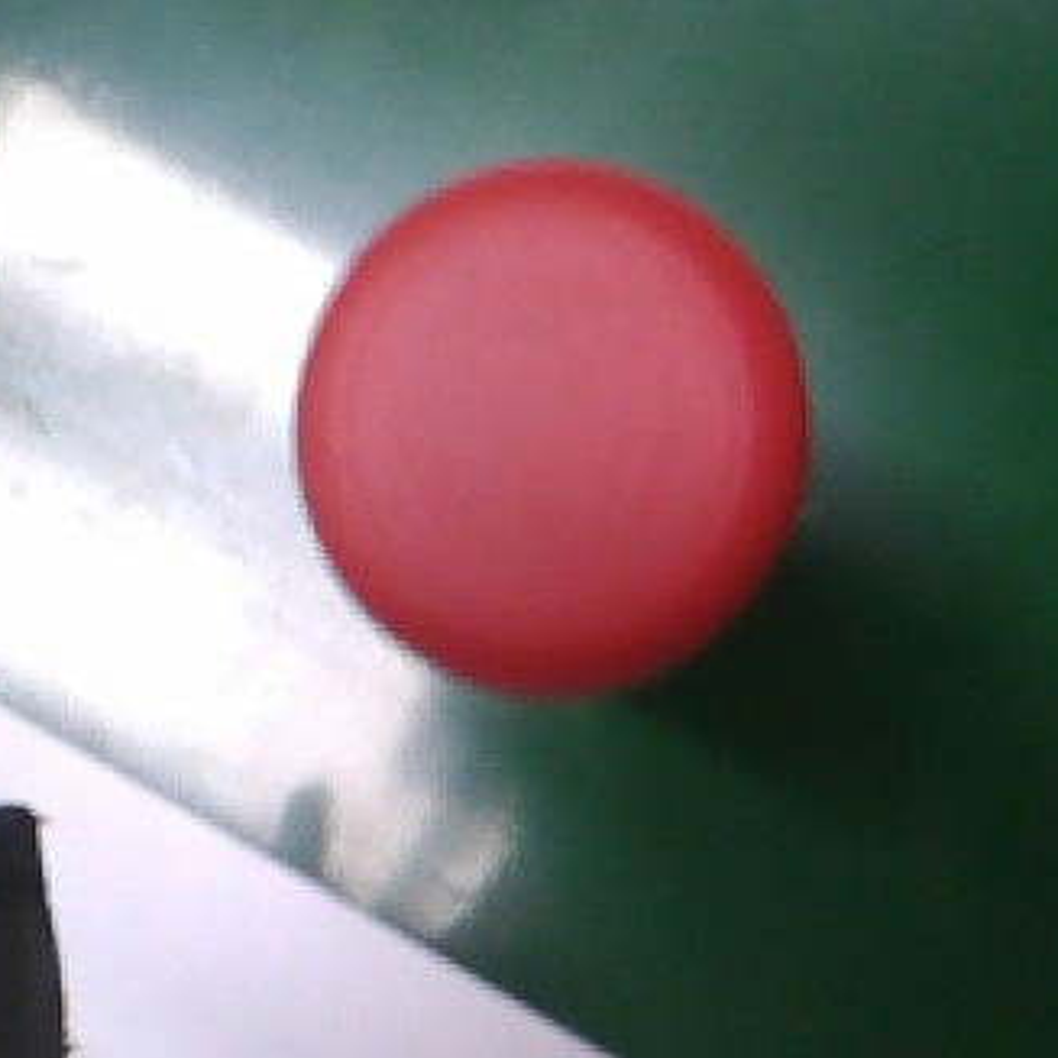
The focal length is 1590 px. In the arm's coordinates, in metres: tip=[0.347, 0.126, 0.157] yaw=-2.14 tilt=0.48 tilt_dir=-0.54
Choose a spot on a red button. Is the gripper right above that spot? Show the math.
Red button: pixel (554, 402)
Where the gripper would land: (615, 820)
Gap right in the image ≈ -0.002 m
Gap up in the image ≈ 0.034 m
Image right, in the arm's axes = (cos(yaw), sin(yaw)) = (cos(-2.14), sin(-2.14)) = (-0.539, -0.842)
Image up, in the arm's axes = (-sin(yaw), cos(yaw)) = (0.842, -0.539)
Move = gap right * image right + gap up * image up = -0.002 * (-0.539, -0.842) + 0.034 * (0.842, -0.539) = (0.030, -0.017) m
New position = tip + move = (0.347, 0.126) + (0.030, -0.017) = (0.377, 0.109) m
Distance to move = sqrt(0.030^2 + (-0.017)^2) = 0.034 m
Lined up (within 0.02 m)? 0.034 >= 0.02, so no
